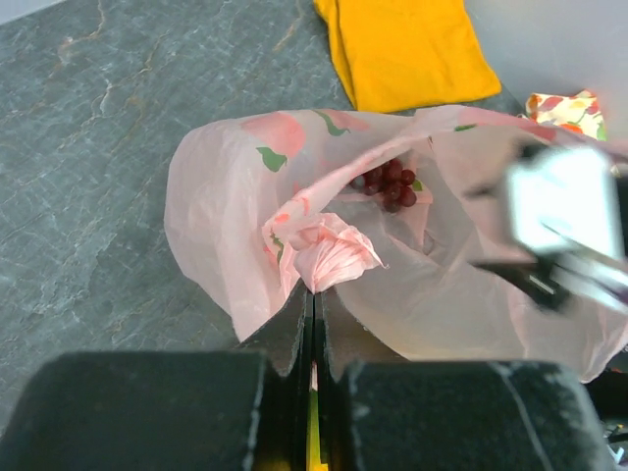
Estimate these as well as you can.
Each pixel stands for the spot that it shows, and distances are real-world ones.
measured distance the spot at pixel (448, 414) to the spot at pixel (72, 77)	50 cm
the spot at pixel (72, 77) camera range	40 cm
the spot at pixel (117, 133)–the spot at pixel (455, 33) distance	50 cm
